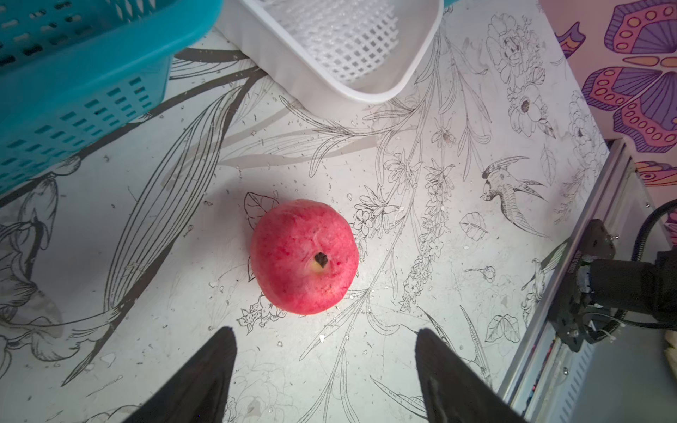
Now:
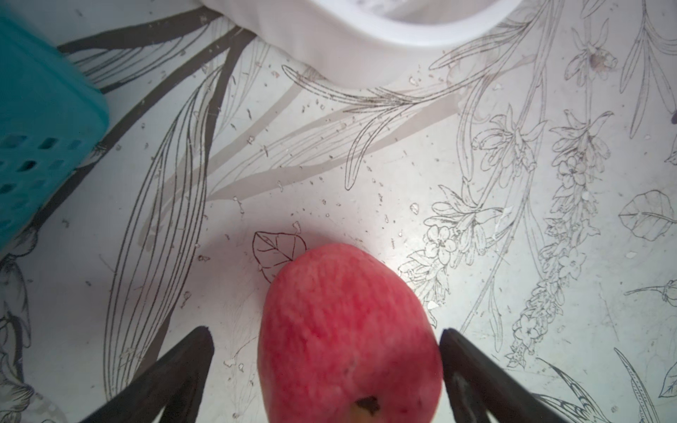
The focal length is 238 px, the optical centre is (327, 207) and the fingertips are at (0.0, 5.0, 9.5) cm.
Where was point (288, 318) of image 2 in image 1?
[283, 217]
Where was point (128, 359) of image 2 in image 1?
[131, 271]
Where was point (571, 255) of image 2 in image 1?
[435, 242]
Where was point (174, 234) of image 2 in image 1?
[190, 183]
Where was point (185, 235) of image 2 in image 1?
[198, 185]
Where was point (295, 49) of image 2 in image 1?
[292, 88]
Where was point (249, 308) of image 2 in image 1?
[234, 245]
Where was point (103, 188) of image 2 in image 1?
[142, 141]
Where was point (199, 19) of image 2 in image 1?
[233, 56]
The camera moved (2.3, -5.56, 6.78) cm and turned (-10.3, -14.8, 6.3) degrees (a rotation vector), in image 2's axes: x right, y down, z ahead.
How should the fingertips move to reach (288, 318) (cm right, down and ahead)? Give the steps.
Match in image 1: (283, 217)
Lens distortion: small
Corrected for the turn = (283, 217) rotated by (10.3, 14.8, -6.3) degrees = (344, 175)
Shift in y = 175 - 318 = -143 px
Pixels from centre = 175 - 207 = -32 px
Depth = (focal length * move down - pixels from centre * move ahead) / shift = (238 * (-5.56) - (-32) * 6.78) / (-143) = (-1323.28 - (-216.96)) / (-143) = -1106.32 / (-143) = 7.7 cm
Right of the camera: about -1.3 cm
Down from the camera: about 3.4 cm
Offset = (right, down, depth) - fingertips = (-1.3, 3.4, 7.7) - (0.0, 5.0, 9.5) = (-1.3, -1.6, -1.8) cm
Is that point where the fingertips would close? no
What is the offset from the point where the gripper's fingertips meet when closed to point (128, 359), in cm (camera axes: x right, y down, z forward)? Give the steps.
Match in image 1: (131, 271)
Lens distortion: small
Corrected for the turn = (131, 271) rotated by (10.3, 14.8, -6.3) degrees = (226, 235)
Shift in y = 235 - 359 = -124 px
Pixels from centre = 235 - 207 = 28 px
Depth = (focal length * move down - pixels from centre * move ahead) / shift = (238 * (-5.56) - 28 * 6.78) / (-124) = (-1323.28 - 189.84) / (-124) = -1513.12 / (-124) = 12.2 cm
Right of the camera: about -10.2 cm
Down from the camera: about 7.3 cm
Offset = (right, down, depth) - fingertips = (-10.2, 7.3, 12.2) - (0.0, 5.0, 9.5) = (-10.2, 2.3, 2.7) cm
Is that point where the fingertips would close? no
